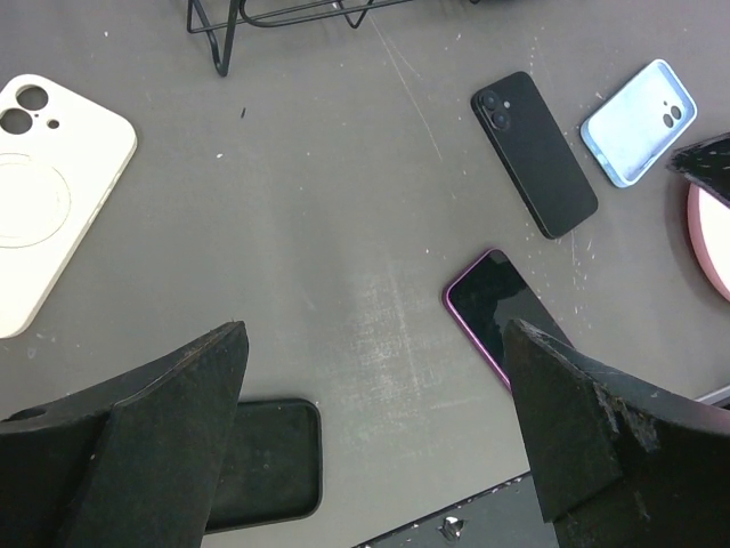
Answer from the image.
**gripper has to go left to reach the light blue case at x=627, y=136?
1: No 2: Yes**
1: No

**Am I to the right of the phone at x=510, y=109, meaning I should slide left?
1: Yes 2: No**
2: No

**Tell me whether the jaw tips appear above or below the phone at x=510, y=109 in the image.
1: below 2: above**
1: below

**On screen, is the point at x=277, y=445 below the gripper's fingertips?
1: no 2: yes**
2: yes

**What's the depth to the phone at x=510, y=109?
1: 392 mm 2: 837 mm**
1: 392 mm

